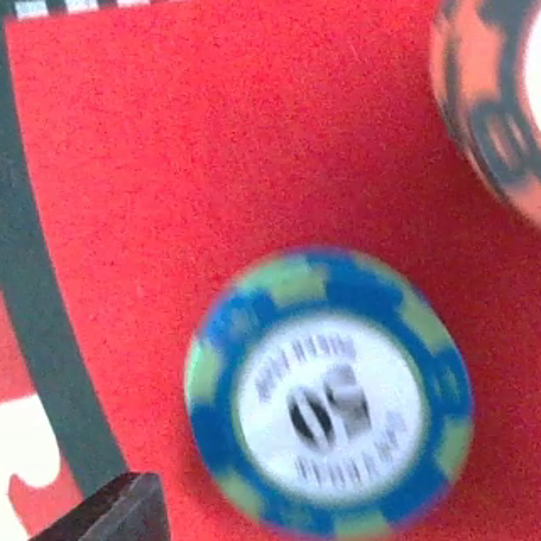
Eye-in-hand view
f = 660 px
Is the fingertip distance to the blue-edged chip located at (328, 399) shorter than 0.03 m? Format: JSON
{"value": true}
